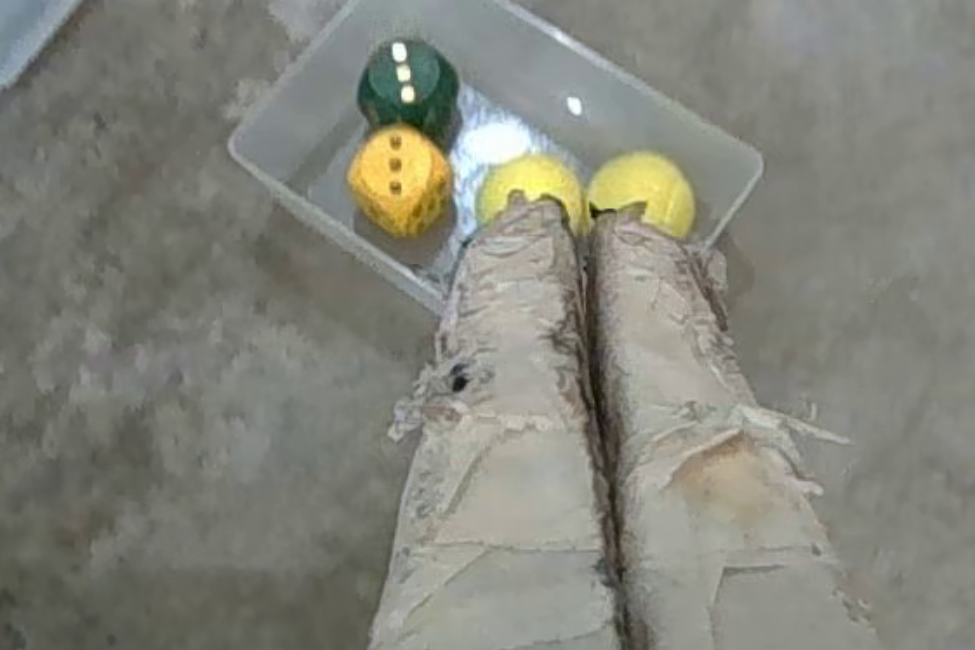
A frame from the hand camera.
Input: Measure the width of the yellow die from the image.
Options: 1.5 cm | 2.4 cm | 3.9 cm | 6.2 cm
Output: 6.2 cm
